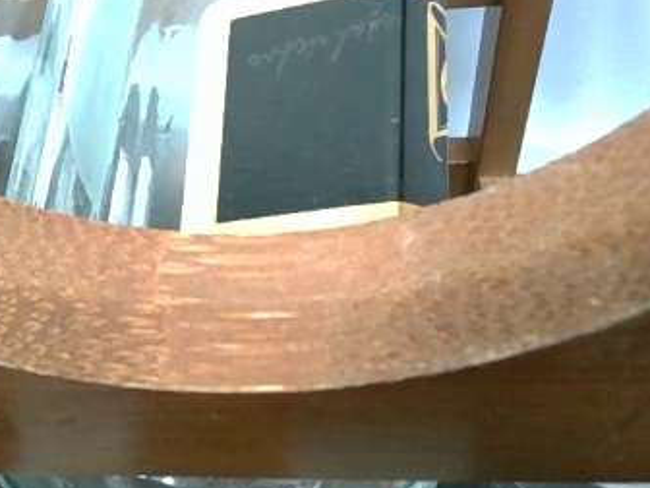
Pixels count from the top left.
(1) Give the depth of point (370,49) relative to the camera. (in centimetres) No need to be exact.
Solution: 10 centimetres.
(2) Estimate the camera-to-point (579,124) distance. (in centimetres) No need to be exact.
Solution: 37 centimetres.
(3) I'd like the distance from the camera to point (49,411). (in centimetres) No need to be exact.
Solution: 6 centimetres.
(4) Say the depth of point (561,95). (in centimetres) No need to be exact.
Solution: 36 centimetres.
